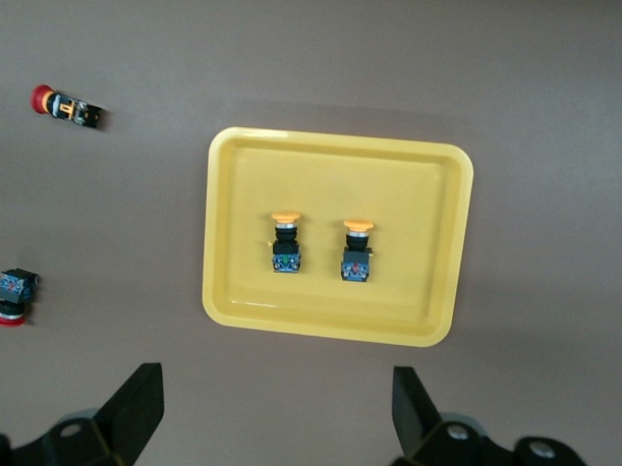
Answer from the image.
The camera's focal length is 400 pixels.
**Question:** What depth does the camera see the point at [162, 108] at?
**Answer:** ~52.5 cm

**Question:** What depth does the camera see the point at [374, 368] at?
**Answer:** ~56.0 cm

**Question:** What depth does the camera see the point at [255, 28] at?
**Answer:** ~50.1 cm

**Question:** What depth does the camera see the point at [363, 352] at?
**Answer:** ~55.7 cm

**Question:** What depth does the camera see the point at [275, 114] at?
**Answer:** ~51.5 cm

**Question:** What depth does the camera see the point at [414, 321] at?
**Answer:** ~54.3 cm

